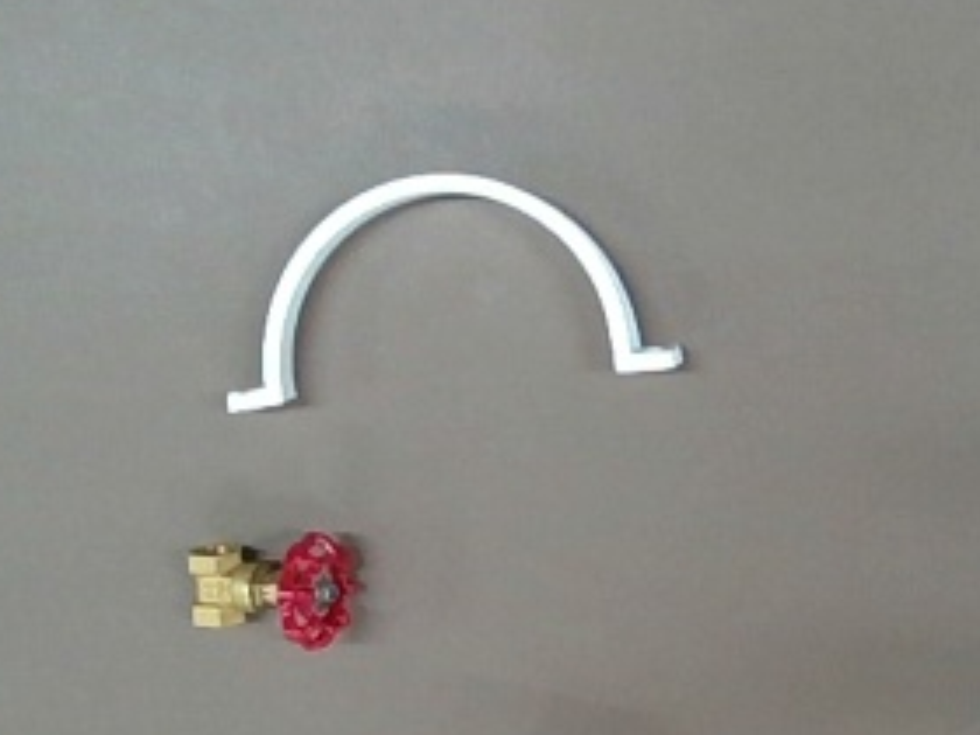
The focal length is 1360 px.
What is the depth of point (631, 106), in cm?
58.3
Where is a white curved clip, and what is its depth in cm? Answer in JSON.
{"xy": [631, 358], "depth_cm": 58.0}
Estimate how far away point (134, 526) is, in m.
0.634
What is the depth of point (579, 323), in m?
0.603
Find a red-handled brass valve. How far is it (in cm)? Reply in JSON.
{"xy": [313, 582], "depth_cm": 59.9}
